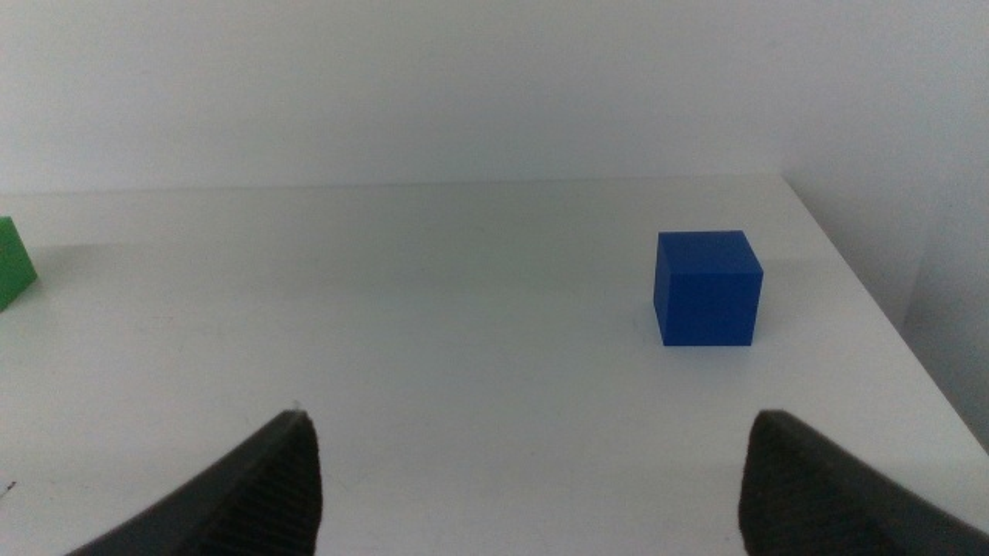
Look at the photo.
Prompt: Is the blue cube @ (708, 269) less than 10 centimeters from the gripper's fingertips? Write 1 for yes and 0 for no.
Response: 0

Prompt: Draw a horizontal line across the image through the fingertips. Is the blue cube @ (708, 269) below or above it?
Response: above

